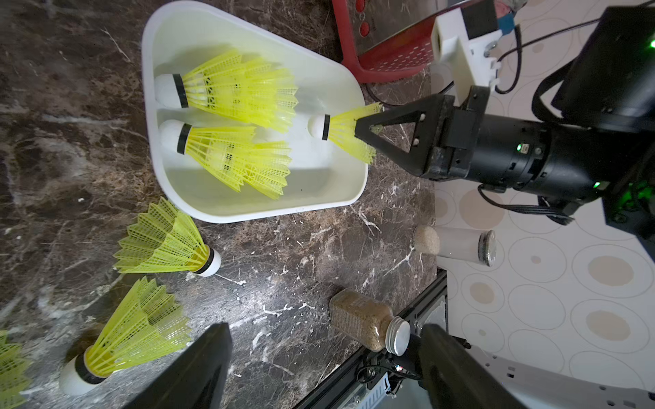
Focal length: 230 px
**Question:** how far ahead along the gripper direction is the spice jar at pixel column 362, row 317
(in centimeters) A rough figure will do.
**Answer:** approx. 16 centimeters

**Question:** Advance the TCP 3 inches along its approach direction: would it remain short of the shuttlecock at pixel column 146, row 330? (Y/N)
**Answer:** N

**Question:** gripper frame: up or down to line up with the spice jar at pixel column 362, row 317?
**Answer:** down

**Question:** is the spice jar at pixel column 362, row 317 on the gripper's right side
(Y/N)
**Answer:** Y

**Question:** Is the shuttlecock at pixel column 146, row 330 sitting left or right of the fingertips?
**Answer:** left

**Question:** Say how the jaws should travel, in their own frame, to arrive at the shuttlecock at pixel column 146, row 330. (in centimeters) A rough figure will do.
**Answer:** 13 centimeters to the left / 6 centimeters down / 5 centimeters forward

